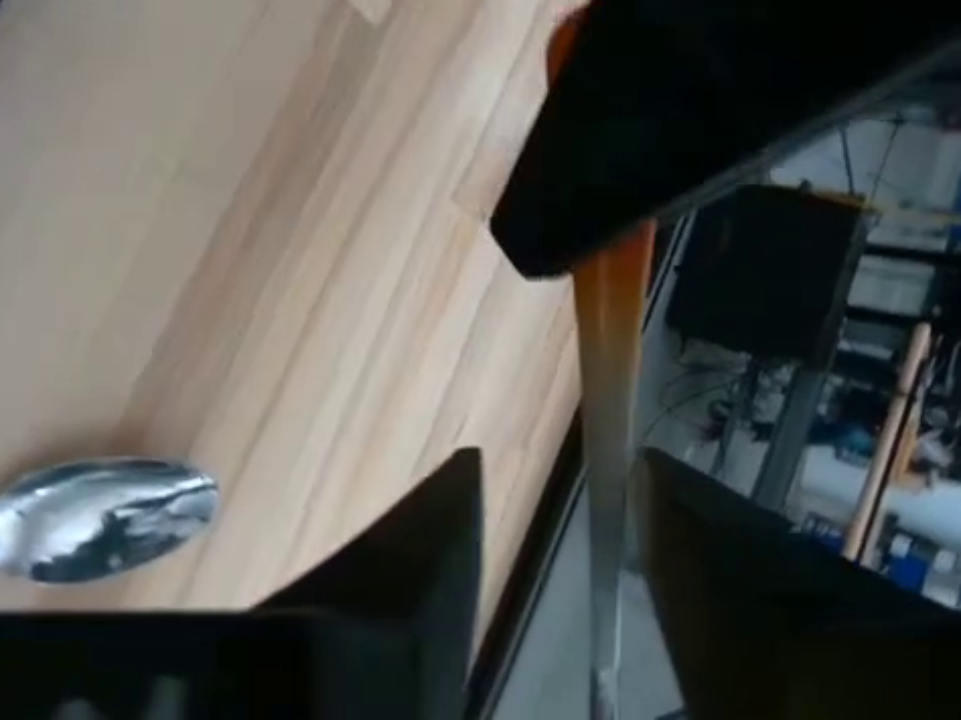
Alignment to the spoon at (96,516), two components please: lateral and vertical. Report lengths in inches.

Getting the TCP in line with the spoon takes 5.2 inches to the left and 2.2 inches down.

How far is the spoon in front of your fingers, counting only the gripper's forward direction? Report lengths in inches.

The gripper's remaining advance to be level with the spoon is 2.7 inches.

